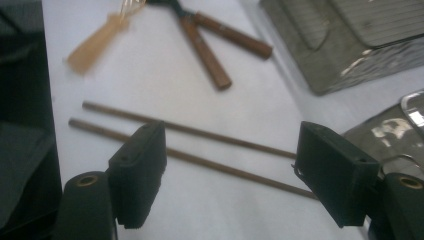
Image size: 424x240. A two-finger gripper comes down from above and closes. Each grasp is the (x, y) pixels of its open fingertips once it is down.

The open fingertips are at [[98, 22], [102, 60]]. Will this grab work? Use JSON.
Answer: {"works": false, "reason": "slips"}

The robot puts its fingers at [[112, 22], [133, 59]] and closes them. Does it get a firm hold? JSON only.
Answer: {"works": false, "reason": "slips"}

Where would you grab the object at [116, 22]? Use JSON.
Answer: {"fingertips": [[82, 37], [114, 49]]}

